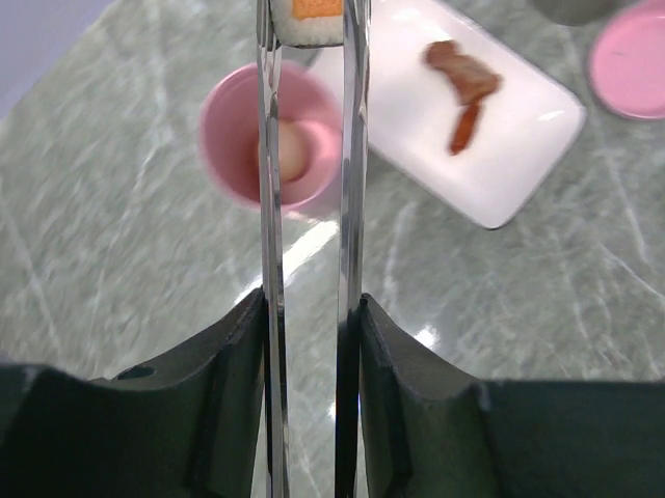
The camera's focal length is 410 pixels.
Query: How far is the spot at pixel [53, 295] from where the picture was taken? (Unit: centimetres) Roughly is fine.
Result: 47 centimetres
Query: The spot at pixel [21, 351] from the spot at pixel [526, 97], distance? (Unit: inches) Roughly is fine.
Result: 25 inches
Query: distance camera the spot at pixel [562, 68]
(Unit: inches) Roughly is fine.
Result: 16 inches
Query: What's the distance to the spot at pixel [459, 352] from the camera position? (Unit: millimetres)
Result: 434 millimetres
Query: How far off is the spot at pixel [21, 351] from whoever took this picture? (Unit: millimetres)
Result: 477 millimetres
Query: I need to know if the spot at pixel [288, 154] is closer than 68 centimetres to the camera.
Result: yes
